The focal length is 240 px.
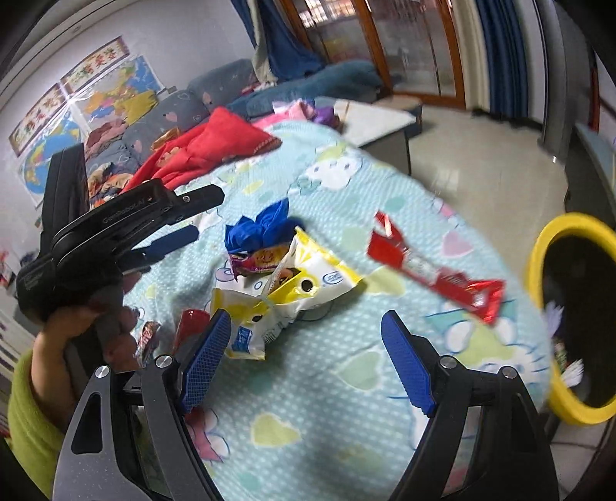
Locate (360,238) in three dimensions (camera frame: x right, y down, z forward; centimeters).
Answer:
(4.7, -1.3, 20.0)

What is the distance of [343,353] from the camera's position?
5.65 inches

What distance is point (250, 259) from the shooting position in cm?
20.6

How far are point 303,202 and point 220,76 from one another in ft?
9.436

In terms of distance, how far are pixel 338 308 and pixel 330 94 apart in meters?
1.637

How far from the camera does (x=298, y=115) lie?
23.11 inches

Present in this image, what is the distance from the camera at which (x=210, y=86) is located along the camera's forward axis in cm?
204.4

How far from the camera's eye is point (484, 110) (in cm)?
119.9

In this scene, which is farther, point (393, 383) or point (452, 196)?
point (452, 196)

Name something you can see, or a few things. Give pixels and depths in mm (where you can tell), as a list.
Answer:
- yellow-white snack bag (292, 293): 160 mm
- red candy wrapper (436, 270): 136 mm
- yellow-rimmed bin (538, 266)

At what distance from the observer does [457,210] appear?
854 millimetres

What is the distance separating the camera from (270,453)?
0.348 feet

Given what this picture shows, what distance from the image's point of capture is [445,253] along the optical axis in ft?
0.530

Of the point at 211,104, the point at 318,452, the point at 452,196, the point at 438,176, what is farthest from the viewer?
the point at 211,104

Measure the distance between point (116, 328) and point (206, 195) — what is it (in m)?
0.117

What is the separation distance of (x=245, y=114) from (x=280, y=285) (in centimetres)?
216.4

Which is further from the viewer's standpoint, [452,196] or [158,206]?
[452,196]

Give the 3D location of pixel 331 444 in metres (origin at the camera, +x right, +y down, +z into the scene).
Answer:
(0.015, 0.112, 0.104)
